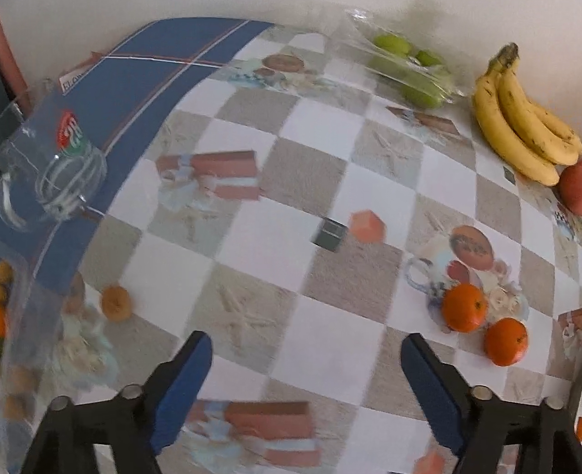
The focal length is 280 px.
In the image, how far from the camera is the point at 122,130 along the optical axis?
254 millimetres

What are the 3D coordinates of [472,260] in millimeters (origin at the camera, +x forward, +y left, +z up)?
(214, -162, -19)

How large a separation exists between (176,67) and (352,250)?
1.063 feet

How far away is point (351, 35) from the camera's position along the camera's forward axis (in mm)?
297

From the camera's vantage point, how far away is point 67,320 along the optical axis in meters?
0.173

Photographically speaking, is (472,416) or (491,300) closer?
(472,416)

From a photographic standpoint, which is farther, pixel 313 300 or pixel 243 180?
pixel 243 180

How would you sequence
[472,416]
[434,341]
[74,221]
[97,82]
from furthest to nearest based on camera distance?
[97,82]
[74,221]
[434,341]
[472,416]

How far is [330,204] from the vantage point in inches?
8.87

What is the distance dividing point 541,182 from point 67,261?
535 mm

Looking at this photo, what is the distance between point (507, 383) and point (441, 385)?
19.3 centimetres

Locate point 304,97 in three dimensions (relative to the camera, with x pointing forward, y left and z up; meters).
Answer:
(0.270, -0.013, 0.147)

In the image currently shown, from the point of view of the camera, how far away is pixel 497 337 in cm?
16.6

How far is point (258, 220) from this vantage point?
216 mm

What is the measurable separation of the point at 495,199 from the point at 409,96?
155 mm

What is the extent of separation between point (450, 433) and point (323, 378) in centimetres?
12.4

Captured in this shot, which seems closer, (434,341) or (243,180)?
(434,341)

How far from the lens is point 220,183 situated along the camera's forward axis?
0.746ft

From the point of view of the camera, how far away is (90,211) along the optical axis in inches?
8.39

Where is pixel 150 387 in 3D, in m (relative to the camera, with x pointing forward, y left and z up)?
(0.070, 0.044, -0.046)

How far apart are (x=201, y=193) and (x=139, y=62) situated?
11.25 inches

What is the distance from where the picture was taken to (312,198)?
0.226m

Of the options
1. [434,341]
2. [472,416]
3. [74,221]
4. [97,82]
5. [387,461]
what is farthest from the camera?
[97,82]
